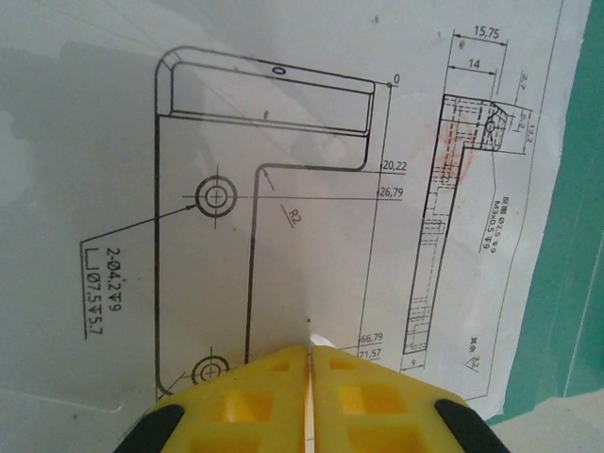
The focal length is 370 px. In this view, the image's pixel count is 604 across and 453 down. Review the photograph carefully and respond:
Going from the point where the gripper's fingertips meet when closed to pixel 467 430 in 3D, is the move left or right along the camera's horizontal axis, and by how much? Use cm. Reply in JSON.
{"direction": "right", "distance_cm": 2.3}

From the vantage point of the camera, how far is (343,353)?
0.083 meters

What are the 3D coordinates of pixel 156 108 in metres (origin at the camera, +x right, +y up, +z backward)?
(-0.026, 0.021, -0.067)

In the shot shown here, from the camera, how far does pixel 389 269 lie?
100 mm

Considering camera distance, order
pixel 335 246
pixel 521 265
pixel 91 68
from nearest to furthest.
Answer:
pixel 91 68, pixel 335 246, pixel 521 265

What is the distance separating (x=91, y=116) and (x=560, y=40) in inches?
4.86

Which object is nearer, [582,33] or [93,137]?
[93,137]

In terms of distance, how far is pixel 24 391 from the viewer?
2.71 inches

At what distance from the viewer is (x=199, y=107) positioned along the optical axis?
0.070 m

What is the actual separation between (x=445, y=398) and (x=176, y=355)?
54mm

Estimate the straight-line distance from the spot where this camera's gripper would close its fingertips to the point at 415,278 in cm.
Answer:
3.8

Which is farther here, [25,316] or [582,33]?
[582,33]

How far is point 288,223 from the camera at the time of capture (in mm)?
82

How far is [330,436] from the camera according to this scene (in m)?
0.055

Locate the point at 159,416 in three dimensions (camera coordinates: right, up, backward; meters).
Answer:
(-0.023, -0.031, -0.060)

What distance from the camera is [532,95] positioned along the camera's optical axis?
0.107 metres

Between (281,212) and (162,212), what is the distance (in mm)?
24

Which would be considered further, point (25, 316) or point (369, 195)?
point (369, 195)

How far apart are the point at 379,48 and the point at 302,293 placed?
0.195ft

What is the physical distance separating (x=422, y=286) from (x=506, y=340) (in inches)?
1.99

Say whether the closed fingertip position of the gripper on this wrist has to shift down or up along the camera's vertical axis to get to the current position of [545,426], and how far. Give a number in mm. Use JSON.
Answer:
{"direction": "down", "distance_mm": 51}

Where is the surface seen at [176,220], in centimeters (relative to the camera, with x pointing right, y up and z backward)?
(-2.5, 0.1, -7.3)

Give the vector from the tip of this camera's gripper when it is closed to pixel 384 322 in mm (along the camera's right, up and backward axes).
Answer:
(21, 8, -10)

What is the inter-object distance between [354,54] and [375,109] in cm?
1.3

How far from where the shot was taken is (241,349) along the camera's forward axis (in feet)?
0.281

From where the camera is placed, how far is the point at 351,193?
0.287 ft

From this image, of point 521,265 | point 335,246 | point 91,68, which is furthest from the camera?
point 521,265
